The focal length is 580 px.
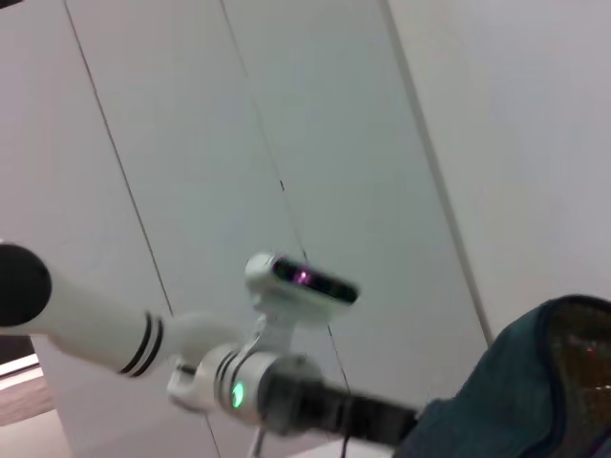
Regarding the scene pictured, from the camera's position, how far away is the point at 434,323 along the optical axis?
139.0 centimetres

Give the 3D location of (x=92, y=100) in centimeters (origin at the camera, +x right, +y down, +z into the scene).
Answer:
(-53.5, -31.9, 141.8)

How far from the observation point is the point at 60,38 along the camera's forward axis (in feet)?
4.657

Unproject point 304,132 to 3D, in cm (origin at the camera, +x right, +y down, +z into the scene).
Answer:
(-1.9, -24.4, 141.5)

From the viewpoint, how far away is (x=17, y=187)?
1.416m

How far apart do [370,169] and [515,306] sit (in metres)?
0.475

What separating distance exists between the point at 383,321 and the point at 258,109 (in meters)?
0.600

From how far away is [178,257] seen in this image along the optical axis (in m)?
1.414

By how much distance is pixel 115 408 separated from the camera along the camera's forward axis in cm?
135.0

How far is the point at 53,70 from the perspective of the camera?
4.651ft

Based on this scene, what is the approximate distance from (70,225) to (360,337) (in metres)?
0.755

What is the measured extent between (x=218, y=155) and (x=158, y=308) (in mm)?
402

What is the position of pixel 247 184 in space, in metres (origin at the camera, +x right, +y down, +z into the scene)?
(-0.158, -0.115, 1.417)

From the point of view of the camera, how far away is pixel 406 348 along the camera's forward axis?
139.2 cm

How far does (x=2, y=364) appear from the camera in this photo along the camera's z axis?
14.024ft

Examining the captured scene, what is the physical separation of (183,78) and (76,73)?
258 mm

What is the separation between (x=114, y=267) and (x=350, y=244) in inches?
22.80

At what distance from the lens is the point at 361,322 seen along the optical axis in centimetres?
139.9
